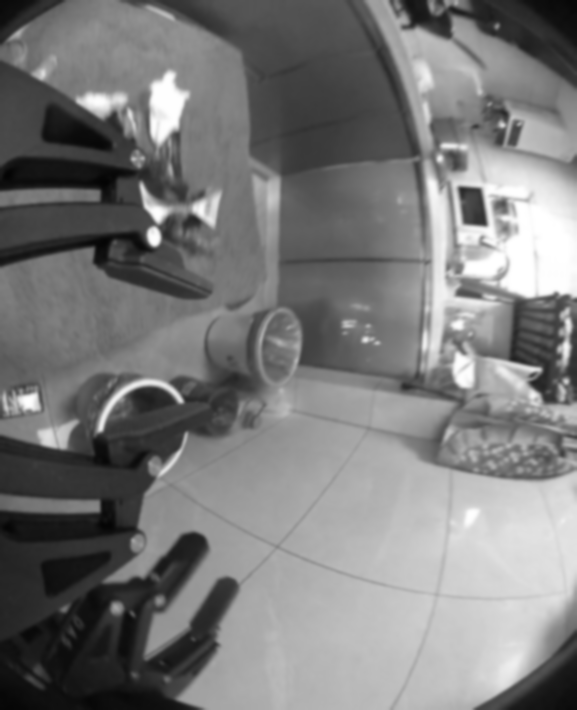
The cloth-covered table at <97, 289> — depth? approximately 250 mm
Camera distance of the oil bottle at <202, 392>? approximately 805 mm
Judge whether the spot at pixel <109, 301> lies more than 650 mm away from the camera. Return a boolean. false
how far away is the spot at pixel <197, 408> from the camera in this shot approximately 109 mm
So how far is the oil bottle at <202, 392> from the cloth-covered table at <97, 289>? approximately 589 mm
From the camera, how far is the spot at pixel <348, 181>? approximately 970 mm
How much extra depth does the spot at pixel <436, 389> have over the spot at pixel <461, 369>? approximately 129 mm
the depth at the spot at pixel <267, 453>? approximately 743 mm
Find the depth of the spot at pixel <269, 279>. approximately 1260 mm
